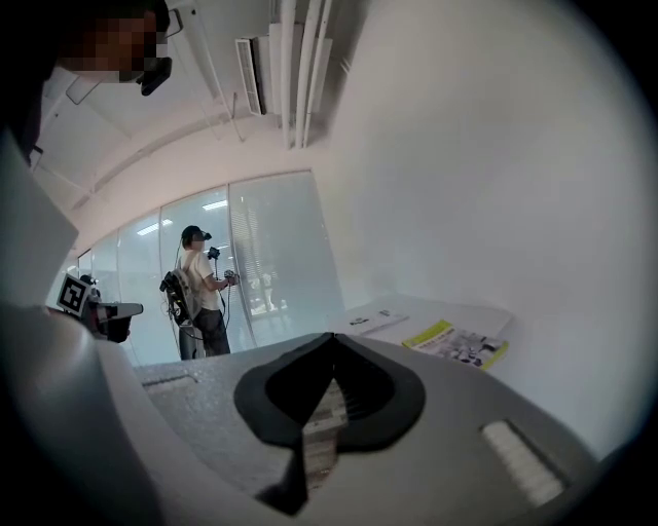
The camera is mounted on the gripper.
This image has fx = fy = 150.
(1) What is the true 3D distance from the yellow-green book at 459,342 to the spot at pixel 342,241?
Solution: 1.47 m
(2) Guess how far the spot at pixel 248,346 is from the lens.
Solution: 1.43 m
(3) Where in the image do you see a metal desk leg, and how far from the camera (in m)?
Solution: The camera can't see the metal desk leg from here.
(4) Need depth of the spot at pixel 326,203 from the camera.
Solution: 1.74 m
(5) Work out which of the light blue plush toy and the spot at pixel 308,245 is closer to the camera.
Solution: There isn't a light blue plush toy in this view.
